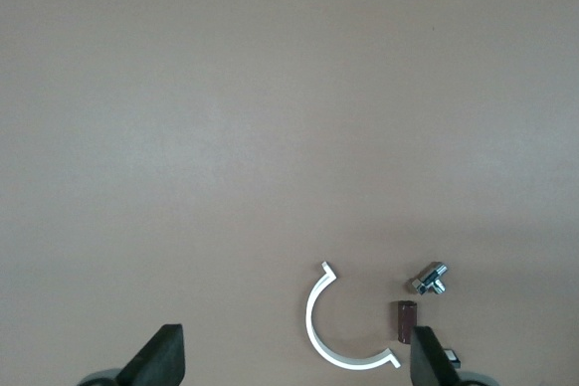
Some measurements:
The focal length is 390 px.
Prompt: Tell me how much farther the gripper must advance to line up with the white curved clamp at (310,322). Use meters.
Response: Roughly 0.418 m.

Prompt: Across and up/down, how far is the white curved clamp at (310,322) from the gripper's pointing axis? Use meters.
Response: Left 0.007 m; down 0.161 m.

